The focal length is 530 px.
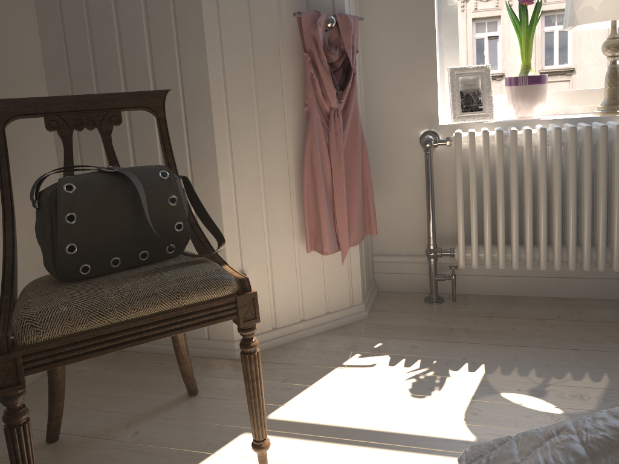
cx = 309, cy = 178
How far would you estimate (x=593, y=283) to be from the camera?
203 centimetres

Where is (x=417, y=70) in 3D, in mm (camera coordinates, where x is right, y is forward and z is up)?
(424, 2098, 422)

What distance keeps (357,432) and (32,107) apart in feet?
3.84

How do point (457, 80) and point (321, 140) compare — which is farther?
point (457, 80)

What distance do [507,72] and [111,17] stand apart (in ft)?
5.13

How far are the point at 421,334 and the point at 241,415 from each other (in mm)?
706

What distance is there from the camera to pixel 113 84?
1.74 meters

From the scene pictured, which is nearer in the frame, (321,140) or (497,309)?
(321,140)

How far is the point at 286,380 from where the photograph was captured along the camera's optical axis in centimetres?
161

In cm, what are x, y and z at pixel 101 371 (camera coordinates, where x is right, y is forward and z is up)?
(-68, 175, -63)

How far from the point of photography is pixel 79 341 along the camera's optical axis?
3.39ft

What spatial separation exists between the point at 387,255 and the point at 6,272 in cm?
147

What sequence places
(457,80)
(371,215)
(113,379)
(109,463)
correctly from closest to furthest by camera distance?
(109,463) → (113,379) → (371,215) → (457,80)

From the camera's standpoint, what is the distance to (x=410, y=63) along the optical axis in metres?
2.10

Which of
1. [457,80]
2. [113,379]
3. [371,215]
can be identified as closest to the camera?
[113,379]

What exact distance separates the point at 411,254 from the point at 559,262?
564 millimetres

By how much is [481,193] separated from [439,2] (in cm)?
84

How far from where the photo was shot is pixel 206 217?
131 centimetres

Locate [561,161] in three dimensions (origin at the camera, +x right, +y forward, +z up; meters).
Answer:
(0.95, 2.01, 0.06)

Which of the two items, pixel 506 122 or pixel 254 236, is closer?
pixel 254 236

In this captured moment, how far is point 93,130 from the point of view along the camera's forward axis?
1.79m

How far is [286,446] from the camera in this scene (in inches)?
51.4

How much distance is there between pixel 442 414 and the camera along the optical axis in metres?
1.39
